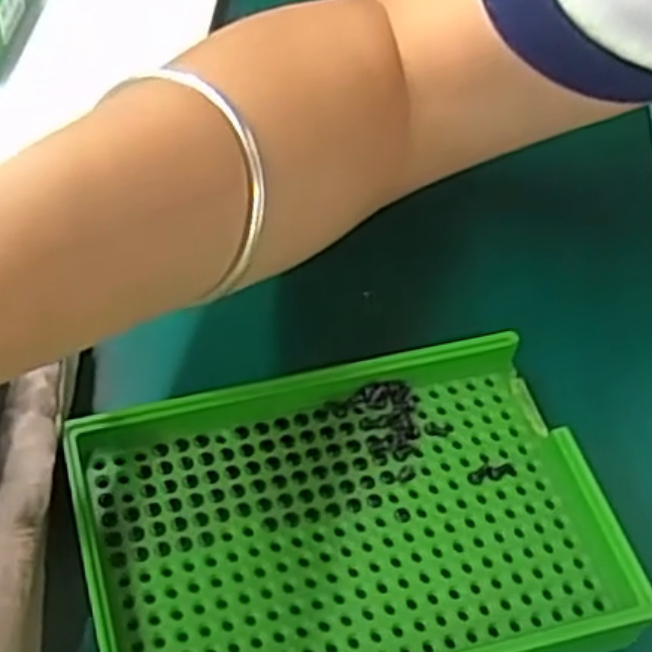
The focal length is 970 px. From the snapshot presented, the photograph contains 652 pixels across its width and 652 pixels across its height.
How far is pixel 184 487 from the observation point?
0.868 feet

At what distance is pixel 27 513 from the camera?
0.758ft

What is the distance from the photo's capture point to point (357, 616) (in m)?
0.249

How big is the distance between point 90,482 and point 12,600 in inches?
1.90

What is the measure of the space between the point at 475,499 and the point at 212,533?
2.91 inches

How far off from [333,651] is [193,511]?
52 mm

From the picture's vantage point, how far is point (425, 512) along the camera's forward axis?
0.269 meters

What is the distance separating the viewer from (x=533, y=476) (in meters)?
0.279

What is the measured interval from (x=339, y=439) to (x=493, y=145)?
0.350ft

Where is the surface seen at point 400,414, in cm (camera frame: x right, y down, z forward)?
(2.1, 2.6, 28.6)

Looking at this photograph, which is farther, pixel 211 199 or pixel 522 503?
pixel 522 503

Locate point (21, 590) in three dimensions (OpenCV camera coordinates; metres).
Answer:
(-0.073, 0.063, 0.222)

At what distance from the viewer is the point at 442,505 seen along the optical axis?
27.1 centimetres

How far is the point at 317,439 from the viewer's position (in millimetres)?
279

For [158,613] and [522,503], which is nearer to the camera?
[158,613]

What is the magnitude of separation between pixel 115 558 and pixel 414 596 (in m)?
0.079

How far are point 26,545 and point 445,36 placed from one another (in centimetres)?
17.6

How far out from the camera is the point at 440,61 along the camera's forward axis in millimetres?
276

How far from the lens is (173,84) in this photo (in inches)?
9.06

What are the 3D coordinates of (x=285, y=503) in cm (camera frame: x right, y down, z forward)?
(-1.2, 4.9, 26.5)
